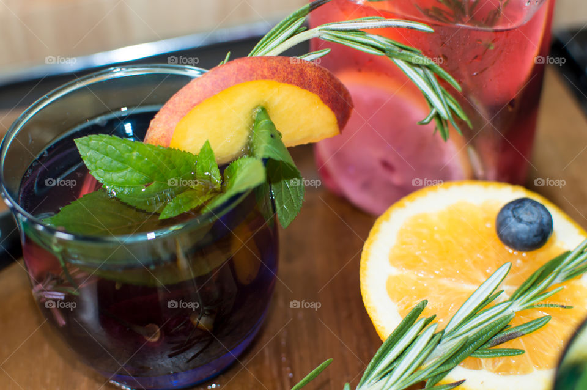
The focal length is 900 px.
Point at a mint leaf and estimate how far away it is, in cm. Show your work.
Position in the image: (137, 170)
Endpoints: (80, 153), (195, 182)
Span in the image = sqrt((195 - 80)^2 + (182 - 153)^2) = 119 px
Actual span: about 3.3 cm
Distance = focal length * actual span / span in the image = 900 * 3.3 / 119 = 25.0 cm
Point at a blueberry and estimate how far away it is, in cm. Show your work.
Position in the image: (524, 224)
Endpoints: (495, 223), (551, 225)
Span in the image = sqrt((551 - 495)^2 + (225 - 223)^2) = 56 px
Actual span: about 1.8 cm
Distance = focal length * actual span / span in the image = 900 * 1.8 / 56 = 28.9 cm
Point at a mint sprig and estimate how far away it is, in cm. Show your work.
Position in the image: (177, 180)
Endpoints: (45, 219), (295, 165)
Span in the image = sqrt((295 - 45)^2 + (219 - 165)^2) = 256 px
Actual span: about 7.1 cm
Distance = focal length * actual span / span in the image = 900 * 7.1 / 256 = 25.0 cm
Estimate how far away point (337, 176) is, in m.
0.339
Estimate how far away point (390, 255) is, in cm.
28.7
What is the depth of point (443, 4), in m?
0.291
